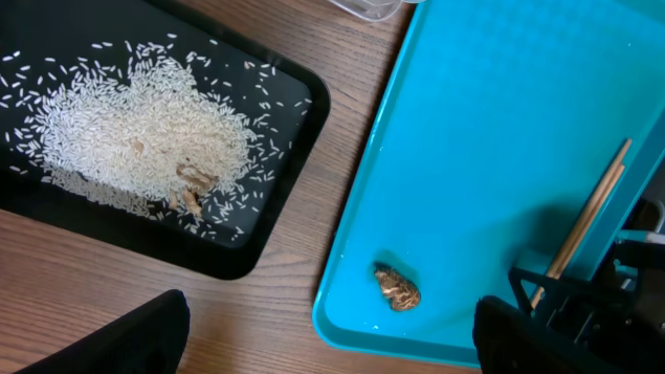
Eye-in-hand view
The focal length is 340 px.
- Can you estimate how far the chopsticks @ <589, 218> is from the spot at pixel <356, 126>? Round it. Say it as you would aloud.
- twenty-eight centimetres
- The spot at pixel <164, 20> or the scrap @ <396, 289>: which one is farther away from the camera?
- the scrap @ <396, 289>
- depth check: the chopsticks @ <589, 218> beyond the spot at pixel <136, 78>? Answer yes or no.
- yes
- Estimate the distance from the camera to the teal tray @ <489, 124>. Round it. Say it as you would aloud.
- thirty-two centimetres
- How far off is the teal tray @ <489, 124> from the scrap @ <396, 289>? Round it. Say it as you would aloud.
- eighteen centimetres
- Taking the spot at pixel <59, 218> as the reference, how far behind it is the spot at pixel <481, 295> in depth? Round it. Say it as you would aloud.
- eleven centimetres
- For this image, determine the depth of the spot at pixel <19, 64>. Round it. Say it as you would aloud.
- twenty-five centimetres
